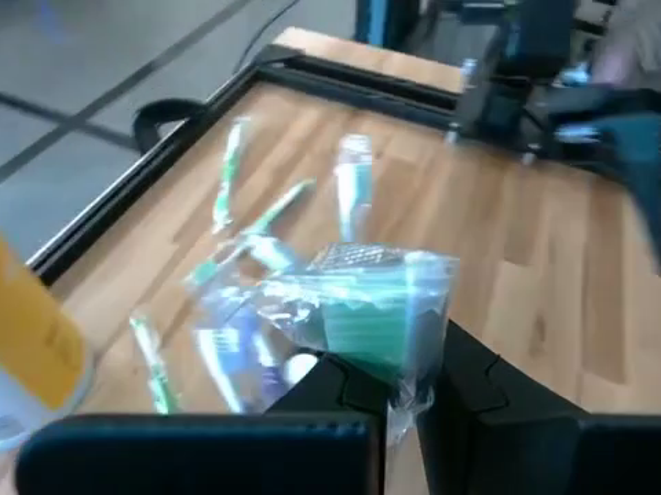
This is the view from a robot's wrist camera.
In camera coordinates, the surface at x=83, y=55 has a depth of 254 centimetres.
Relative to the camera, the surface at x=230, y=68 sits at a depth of 247 centimetres.
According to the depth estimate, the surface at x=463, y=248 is 49 centimetres from the camera.
